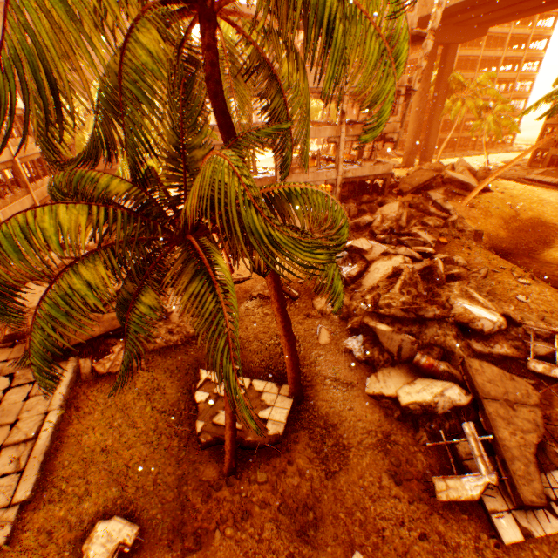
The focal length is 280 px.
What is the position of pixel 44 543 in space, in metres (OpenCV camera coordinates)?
(-5.26, 5.95, 6.27)

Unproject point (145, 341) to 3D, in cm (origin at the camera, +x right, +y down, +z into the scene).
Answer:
(-170, 79, 354)

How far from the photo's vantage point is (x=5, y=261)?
8.18 ft

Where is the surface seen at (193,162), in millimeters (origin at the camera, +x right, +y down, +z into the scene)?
(-1027, -1392, 3336)

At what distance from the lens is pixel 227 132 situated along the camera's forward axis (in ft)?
15.6

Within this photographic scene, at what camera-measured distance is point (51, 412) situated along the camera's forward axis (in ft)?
28.7

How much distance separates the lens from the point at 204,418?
862 cm

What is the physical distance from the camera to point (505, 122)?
31.5 metres

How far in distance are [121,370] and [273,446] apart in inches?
235

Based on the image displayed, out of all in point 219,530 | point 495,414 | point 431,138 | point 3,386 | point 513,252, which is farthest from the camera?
point 431,138

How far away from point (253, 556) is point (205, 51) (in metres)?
10.0

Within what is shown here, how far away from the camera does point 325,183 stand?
2219cm

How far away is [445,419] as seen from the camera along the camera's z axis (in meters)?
8.34

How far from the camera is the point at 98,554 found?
20.2ft

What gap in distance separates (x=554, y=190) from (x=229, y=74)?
39258 mm

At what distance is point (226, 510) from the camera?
6965 mm

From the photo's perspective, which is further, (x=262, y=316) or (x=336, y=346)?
(x=262, y=316)

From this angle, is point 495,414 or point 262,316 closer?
point 495,414

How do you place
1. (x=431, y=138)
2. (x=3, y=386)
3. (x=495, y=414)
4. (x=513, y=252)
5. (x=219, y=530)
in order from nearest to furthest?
(x=219, y=530), (x=495, y=414), (x=3, y=386), (x=513, y=252), (x=431, y=138)

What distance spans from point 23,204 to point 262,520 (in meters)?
23.3

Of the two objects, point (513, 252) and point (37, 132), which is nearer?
point (37, 132)

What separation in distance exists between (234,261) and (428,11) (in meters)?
38.0

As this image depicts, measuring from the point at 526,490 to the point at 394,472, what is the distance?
2.97 metres
